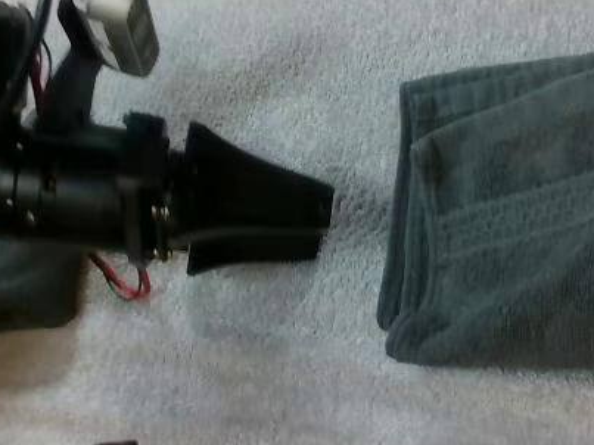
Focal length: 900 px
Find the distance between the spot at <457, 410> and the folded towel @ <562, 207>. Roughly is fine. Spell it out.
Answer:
ten centimetres
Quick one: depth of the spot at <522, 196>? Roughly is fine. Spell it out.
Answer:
forty-one centimetres
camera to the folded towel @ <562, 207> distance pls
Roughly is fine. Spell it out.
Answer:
forty centimetres
